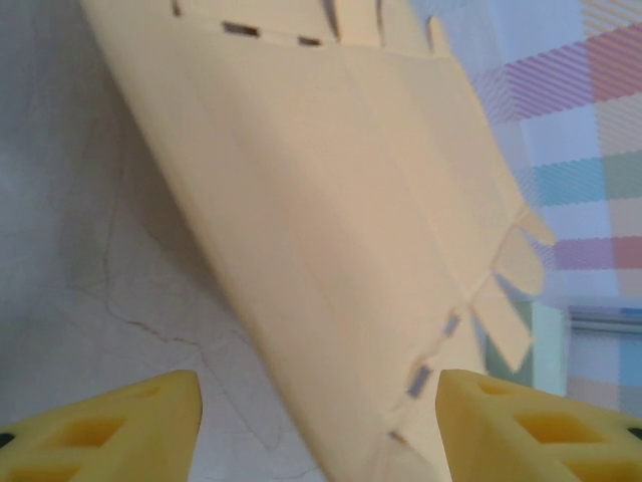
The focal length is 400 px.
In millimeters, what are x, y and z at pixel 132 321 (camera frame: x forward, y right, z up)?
(122, -57, -25)

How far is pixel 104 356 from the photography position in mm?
115

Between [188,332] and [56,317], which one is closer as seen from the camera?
[56,317]

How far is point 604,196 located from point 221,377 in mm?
664

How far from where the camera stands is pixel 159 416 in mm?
71

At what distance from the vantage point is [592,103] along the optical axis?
50.0 cm

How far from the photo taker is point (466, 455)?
78 millimetres

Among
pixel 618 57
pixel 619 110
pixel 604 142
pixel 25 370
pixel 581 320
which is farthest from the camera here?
pixel 581 320

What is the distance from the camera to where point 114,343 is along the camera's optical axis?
11.8cm

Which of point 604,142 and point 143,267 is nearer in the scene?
point 143,267

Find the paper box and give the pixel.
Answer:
(331, 202)

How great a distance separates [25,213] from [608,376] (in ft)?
3.142

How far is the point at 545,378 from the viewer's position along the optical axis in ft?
1.262

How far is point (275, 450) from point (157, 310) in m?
0.083

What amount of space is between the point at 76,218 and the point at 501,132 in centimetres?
45.0

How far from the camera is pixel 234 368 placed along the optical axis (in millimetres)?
151

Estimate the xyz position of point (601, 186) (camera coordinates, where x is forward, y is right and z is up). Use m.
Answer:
(0.582, 0.427, 0.084)

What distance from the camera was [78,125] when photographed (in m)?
0.112
